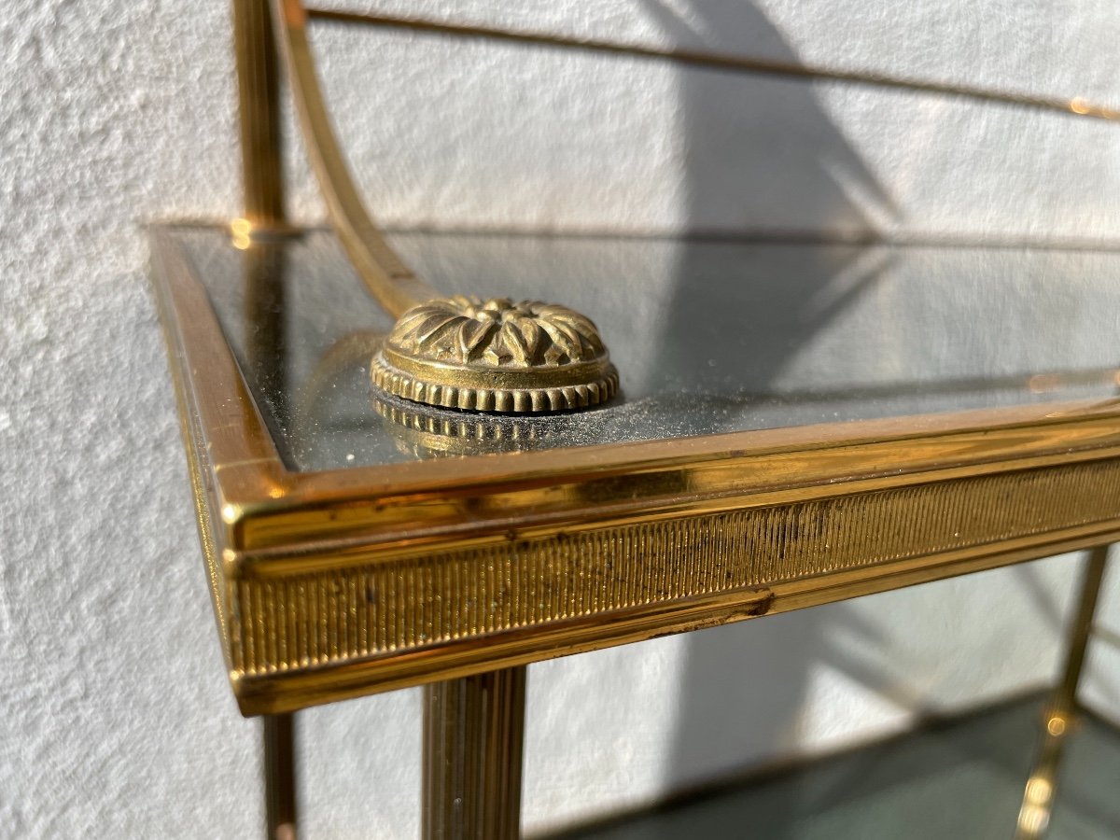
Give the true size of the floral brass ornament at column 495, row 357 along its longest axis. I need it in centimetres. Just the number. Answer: 3.9
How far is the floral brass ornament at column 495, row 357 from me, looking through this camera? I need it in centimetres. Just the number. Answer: 21.1
